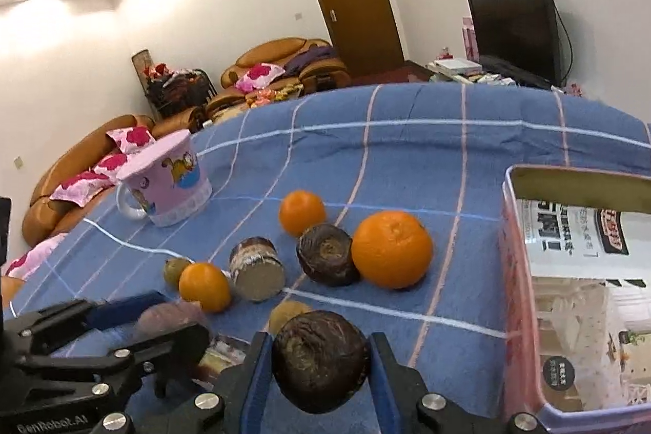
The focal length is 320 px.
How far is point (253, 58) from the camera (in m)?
3.17
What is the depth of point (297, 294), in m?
0.20
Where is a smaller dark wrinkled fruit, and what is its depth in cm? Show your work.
Pixel: (323, 248)
Endpoints: (318, 225), (333, 286)
Apparent size = √((333 − 318)² + (286 − 225)²) = 63 px
True size ≈ 4.0 cm
Distance from the camera = focal length × true size / apparent size = 320 × 4.0 / 63 = 20.3 cm
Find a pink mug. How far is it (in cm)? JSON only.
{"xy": [169, 185], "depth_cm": 30.9}
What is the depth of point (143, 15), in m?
2.84
